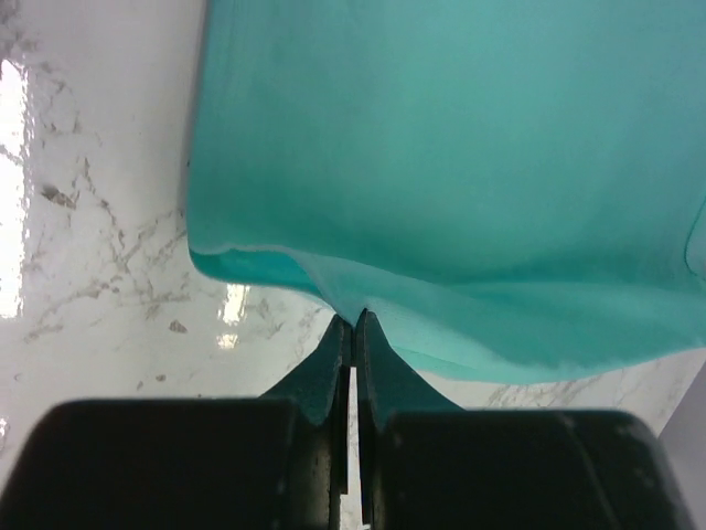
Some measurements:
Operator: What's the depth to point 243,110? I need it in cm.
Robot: 20.7 centimeters
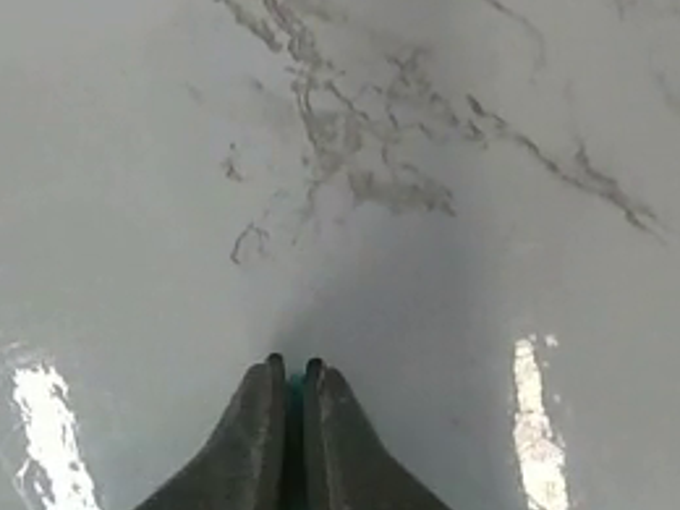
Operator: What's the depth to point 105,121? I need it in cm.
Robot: 14.9 centimeters
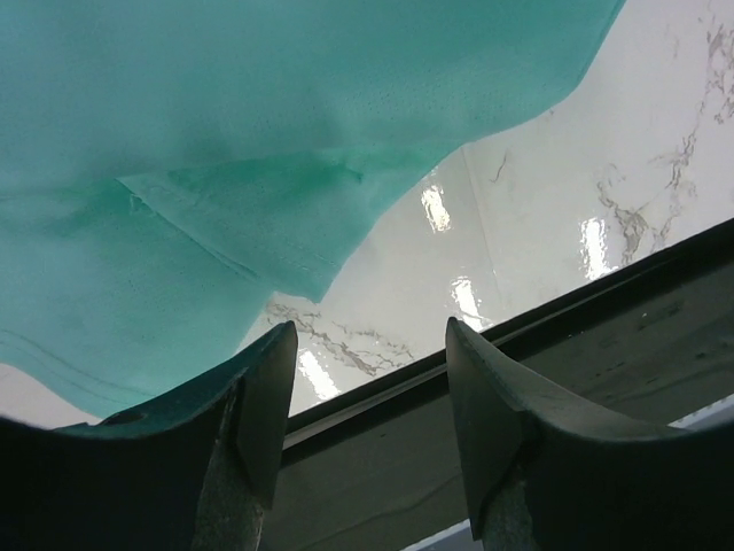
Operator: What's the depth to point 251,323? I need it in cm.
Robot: 18.7 centimeters
